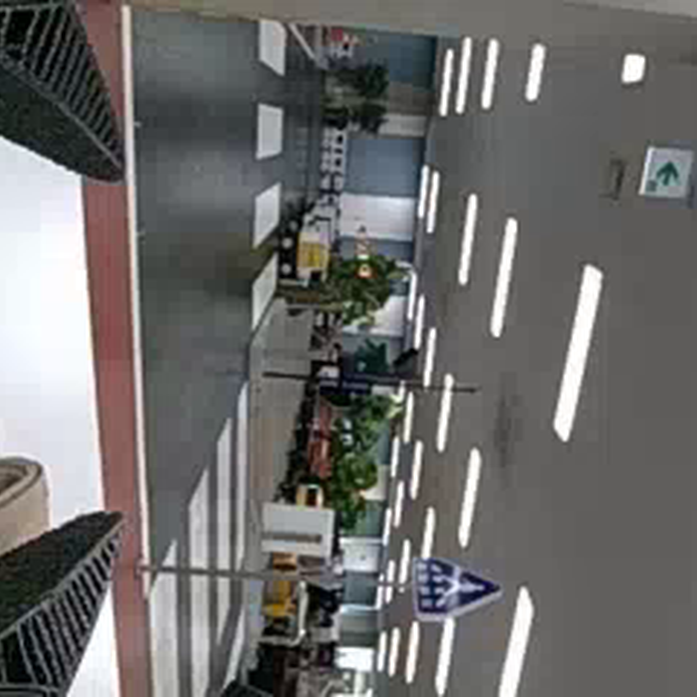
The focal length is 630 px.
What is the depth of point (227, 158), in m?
5.170
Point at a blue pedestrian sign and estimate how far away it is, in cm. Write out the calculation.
Position in the image: (451, 590)
Endpoints: (413, 589), (498, 589)
Apparent size = 498 - 413 = 85 px
Physical size ≈ 49.5 cm
Depth = focal length × physical size / apparent size = 630 × 49.5 / 85 = 366.9 cm
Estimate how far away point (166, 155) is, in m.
3.535
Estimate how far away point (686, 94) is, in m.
3.250
